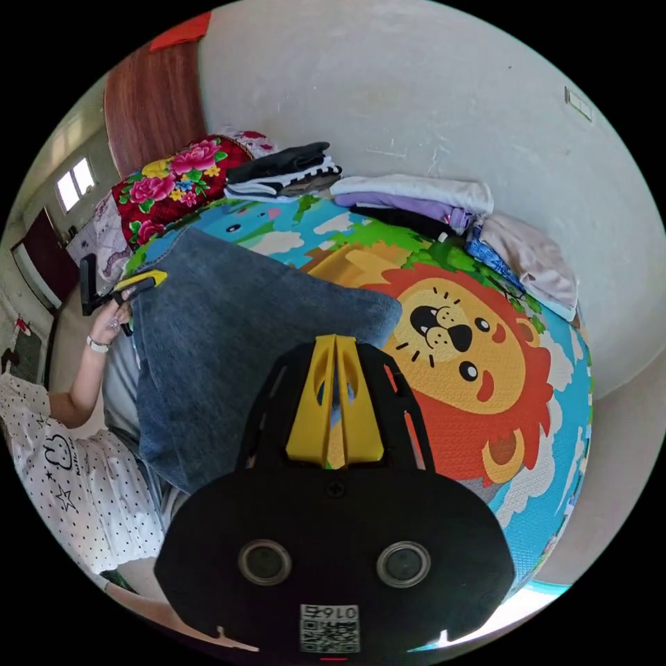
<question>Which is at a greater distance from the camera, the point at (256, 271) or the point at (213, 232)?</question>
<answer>the point at (213, 232)</answer>
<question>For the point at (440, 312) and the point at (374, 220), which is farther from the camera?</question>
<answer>the point at (374, 220)</answer>
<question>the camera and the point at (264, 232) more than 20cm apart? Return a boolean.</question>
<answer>true</answer>
